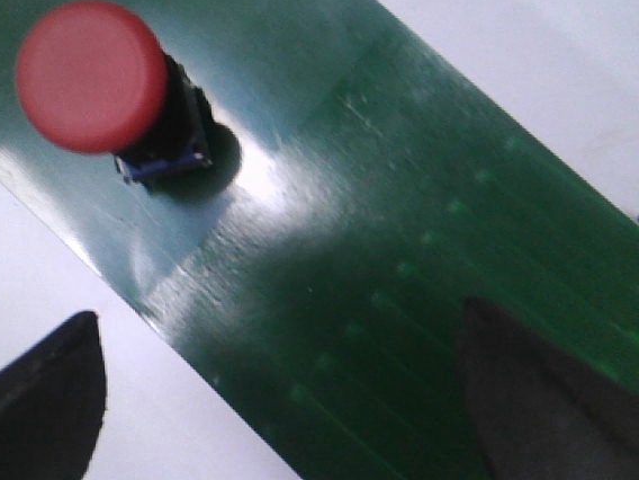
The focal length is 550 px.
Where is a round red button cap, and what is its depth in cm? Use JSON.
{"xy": [90, 74], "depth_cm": 12.5}
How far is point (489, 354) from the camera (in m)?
0.099
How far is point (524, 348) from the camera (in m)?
0.090
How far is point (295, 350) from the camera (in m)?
0.204
